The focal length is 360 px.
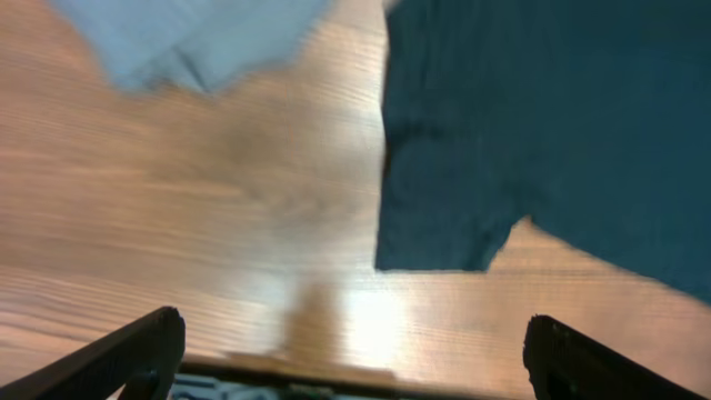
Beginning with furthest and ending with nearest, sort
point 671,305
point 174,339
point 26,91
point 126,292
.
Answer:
point 671,305 → point 126,292 → point 26,91 → point 174,339

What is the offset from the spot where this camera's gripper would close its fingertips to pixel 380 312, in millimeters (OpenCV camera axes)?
(27, 88, 297)

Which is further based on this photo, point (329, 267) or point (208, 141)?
point (329, 267)

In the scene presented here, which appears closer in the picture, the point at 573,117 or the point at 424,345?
the point at 573,117

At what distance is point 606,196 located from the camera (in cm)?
37.3

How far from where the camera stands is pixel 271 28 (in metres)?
0.268

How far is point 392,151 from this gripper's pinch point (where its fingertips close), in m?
0.268

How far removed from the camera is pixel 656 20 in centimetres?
33.2

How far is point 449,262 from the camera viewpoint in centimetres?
38.1

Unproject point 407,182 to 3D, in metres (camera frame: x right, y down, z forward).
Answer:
(0.050, -0.018, 0.357)

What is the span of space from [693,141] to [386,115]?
12.49 inches

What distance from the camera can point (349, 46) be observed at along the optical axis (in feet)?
1.058

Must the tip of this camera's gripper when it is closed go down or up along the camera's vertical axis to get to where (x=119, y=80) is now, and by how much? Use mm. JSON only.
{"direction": "up", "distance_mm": 114}

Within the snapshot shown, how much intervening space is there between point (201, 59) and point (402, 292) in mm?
288

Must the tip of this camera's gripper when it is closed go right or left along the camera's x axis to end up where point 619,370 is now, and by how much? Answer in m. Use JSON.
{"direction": "right", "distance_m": 0.048}

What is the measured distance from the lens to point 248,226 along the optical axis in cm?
35.9

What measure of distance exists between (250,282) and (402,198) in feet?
0.589

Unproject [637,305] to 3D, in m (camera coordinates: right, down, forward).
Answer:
(0.321, 0.119, 0.409)

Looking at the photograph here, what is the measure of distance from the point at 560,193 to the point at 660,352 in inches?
9.89

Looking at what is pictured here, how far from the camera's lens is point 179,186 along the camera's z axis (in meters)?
0.345

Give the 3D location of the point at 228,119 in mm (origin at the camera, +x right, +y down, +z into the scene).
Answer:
(-119, -75, 332)

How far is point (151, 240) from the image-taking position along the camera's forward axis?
1.173 feet

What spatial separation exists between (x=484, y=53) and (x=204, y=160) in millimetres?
279

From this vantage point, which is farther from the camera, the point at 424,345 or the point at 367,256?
the point at 424,345

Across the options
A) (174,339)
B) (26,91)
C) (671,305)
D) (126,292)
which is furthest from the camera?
(671,305)

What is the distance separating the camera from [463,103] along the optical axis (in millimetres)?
341

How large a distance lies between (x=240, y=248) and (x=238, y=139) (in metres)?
0.109
